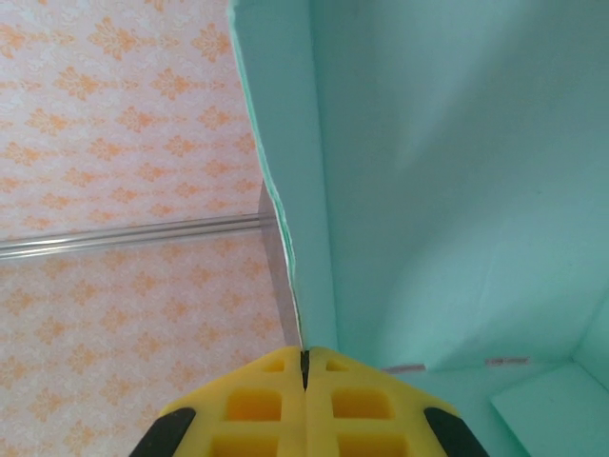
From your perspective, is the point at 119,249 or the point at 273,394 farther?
the point at 119,249

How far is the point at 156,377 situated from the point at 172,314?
0.430ft

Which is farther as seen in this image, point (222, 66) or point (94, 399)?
point (94, 399)

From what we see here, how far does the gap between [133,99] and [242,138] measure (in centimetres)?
19.4

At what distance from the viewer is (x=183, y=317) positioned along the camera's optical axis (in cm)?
81.9

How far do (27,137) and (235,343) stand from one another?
53.9 centimetres

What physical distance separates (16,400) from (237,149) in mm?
624

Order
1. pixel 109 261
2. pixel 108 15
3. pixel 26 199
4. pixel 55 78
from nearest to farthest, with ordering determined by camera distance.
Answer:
pixel 108 15 → pixel 55 78 → pixel 26 199 → pixel 109 261

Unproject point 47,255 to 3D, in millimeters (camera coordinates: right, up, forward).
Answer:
(-585, -68, 825)

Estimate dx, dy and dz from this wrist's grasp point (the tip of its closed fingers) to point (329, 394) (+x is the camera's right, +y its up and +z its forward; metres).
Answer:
(0.004, 0.004, -0.026)

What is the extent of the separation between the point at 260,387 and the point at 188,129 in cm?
63.0

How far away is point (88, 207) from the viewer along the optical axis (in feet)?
2.51

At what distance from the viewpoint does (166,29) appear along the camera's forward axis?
1.550 ft

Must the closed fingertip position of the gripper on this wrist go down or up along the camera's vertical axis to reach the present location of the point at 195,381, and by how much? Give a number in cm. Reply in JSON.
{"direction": "down", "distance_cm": 28.5}

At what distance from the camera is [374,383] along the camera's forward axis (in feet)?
0.23

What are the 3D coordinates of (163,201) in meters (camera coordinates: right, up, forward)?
(-0.316, 0.052, 0.809)

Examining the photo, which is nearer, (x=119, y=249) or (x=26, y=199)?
(x=26, y=199)

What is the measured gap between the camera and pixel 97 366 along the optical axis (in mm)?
740

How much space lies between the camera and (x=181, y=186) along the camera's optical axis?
30.52 inches

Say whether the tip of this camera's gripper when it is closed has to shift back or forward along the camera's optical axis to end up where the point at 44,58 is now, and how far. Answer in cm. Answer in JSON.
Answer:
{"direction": "forward", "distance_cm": 37.6}

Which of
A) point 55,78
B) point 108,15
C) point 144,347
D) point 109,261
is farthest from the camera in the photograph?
point 109,261

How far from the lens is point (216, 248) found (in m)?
0.91

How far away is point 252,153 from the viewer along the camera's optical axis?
2.403 ft

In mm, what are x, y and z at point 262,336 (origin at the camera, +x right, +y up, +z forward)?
(-103, -249, 832)

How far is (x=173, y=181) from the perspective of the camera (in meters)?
0.76

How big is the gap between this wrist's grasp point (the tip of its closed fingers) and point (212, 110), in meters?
0.59

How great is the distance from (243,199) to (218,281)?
7.91 inches
